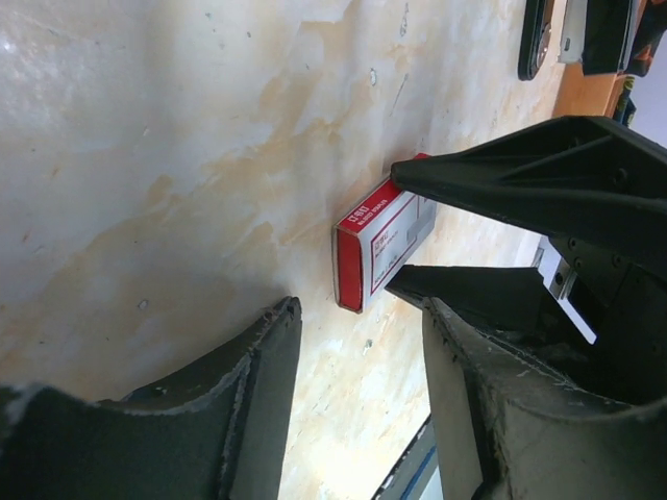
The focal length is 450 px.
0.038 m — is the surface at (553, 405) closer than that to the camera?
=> no
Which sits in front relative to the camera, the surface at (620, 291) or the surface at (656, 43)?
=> the surface at (620, 291)
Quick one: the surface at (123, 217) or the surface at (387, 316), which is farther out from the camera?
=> the surface at (387, 316)
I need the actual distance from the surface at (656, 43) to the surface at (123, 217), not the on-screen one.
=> about 0.621 m
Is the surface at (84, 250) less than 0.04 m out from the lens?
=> no
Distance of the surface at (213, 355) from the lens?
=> about 0.097 m
